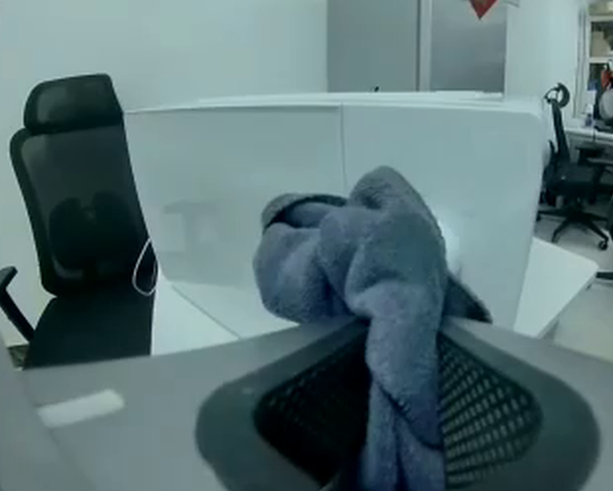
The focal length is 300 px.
sensor-to-point (168, 288) distance (cm):
48.6
Euclidean distance point (152, 125) to point (261, 38) (cm):
100.7
point (261, 38) range from camera (cm):
104.0
estimated 3D distance, point (168, 288) to point (235, 257) (cm):
25.5
